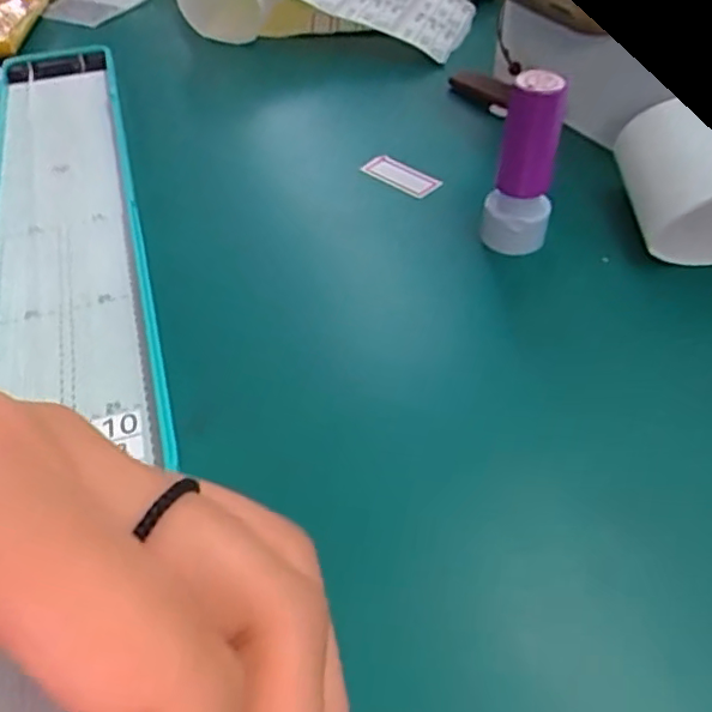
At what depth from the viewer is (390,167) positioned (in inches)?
11.62

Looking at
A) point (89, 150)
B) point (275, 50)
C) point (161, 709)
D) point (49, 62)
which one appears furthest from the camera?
point (275, 50)

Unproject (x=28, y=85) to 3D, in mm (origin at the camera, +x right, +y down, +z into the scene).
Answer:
(-173, -143, 358)

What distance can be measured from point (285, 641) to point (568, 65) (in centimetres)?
27.1

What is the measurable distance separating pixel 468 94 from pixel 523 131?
0.130m

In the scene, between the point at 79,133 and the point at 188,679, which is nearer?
the point at 188,679

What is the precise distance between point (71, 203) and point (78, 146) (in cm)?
5.1

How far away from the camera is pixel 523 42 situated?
0.299 m

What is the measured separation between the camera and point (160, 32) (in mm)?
450

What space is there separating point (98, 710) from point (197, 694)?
1.2 centimetres

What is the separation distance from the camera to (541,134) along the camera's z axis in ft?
0.749

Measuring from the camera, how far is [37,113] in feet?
1.126

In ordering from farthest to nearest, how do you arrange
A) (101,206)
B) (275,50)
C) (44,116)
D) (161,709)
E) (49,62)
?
1. (275,50)
2. (49,62)
3. (44,116)
4. (101,206)
5. (161,709)

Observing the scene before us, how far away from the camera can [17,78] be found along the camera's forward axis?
363 mm

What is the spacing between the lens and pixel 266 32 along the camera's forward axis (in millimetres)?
431

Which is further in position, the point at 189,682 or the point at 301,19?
the point at 301,19

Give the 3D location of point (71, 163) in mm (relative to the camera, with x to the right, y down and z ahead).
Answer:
(-125, -84, 297)

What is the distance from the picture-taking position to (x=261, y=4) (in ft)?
1.315

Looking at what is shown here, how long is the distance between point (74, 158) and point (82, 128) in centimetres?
3.6

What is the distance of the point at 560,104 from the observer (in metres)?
0.219

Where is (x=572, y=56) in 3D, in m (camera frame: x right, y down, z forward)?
(0.090, -0.125, 0.283)

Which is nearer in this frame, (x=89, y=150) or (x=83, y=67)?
(x=89, y=150)

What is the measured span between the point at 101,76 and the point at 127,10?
5.67 inches
